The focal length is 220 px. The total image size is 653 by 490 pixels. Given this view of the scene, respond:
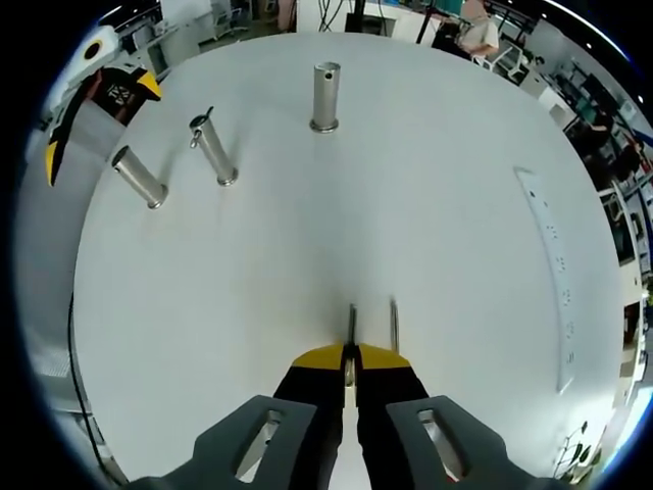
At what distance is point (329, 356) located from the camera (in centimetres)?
9.6

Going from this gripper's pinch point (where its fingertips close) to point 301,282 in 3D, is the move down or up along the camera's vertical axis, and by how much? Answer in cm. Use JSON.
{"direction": "up", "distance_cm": 4.2}

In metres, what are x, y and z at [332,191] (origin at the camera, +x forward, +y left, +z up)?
(0.155, 0.005, 0.043)

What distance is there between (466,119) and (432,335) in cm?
26.9

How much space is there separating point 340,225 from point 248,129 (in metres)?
0.135

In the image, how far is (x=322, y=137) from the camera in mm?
174

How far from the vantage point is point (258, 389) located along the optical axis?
108 millimetres

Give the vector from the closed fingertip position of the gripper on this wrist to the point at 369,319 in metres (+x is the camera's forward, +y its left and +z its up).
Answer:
(0.003, -0.015, 0.019)

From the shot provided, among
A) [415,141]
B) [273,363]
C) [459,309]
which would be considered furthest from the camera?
[415,141]

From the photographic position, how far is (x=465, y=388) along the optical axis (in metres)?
0.116

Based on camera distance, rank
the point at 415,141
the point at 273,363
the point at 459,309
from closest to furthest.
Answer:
the point at 273,363 → the point at 459,309 → the point at 415,141

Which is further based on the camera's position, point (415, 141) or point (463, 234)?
point (415, 141)

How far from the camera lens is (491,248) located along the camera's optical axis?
0.154m

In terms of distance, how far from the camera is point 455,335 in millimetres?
129

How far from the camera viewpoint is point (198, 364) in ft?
0.352

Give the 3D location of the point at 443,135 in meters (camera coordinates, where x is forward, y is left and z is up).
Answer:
(0.193, -0.114, 0.125)

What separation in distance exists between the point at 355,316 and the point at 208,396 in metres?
0.116

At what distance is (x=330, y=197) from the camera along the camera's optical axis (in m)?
0.153

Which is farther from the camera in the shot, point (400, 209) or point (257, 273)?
point (400, 209)

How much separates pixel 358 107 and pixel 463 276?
19.1 centimetres

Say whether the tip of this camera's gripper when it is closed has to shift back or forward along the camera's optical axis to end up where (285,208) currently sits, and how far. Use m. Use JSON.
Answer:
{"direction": "forward", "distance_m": 0.022}

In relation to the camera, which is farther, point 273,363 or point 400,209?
point 400,209

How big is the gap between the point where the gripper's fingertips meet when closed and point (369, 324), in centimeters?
2.2

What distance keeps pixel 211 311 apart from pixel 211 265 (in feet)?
0.102

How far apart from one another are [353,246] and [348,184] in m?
0.050

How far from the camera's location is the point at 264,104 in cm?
18.7

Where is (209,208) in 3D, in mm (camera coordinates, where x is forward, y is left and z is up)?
(143, 98, 31)
